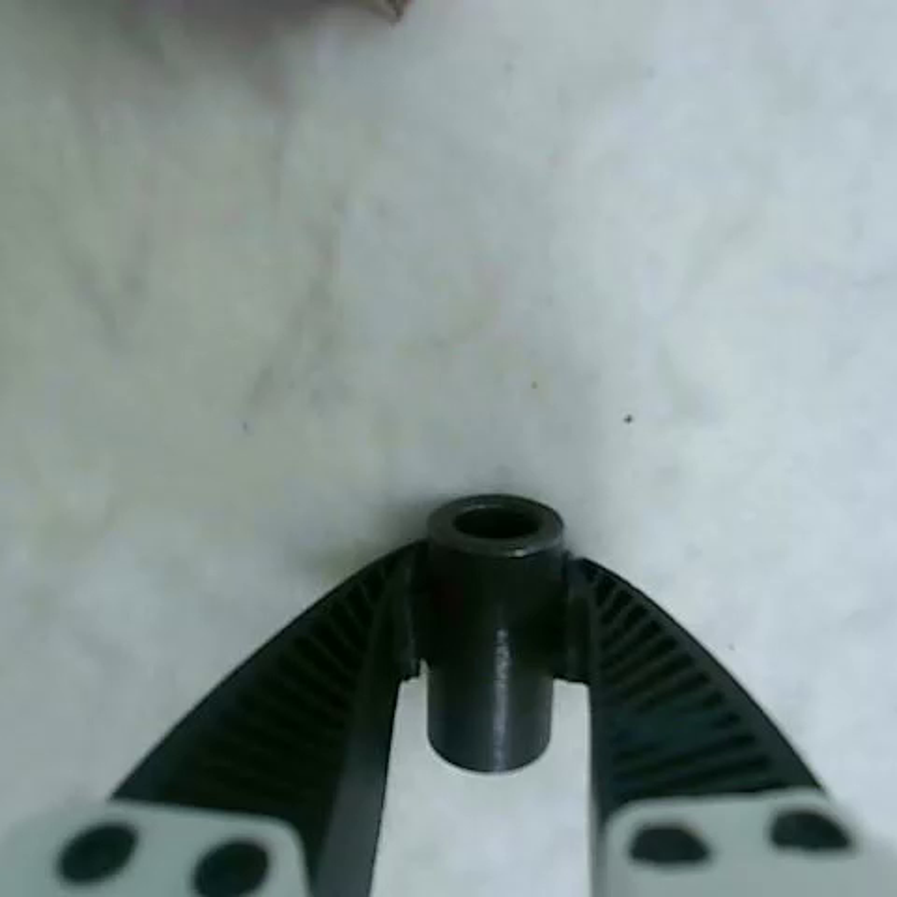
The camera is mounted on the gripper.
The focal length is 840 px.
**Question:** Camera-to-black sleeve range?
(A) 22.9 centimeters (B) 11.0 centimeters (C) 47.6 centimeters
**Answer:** (B) 11.0 centimeters

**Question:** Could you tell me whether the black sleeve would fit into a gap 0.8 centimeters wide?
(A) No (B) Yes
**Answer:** (A) No

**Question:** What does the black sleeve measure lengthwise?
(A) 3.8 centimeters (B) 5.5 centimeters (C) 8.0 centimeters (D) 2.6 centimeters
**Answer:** (A) 3.8 centimeters

